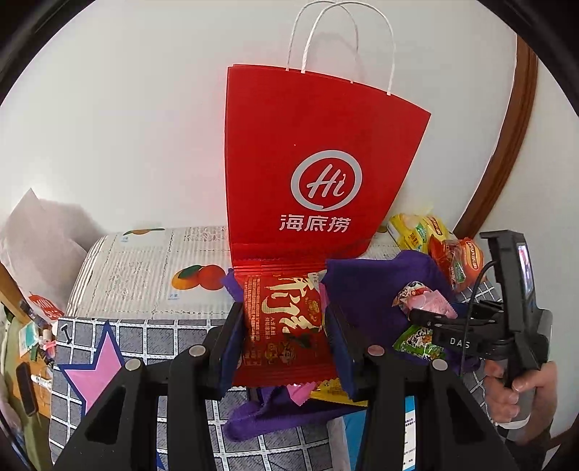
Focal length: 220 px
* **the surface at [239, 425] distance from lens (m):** 0.157
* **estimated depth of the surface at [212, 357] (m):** 0.071
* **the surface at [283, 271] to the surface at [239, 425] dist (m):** 0.160
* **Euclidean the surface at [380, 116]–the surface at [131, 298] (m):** 0.390
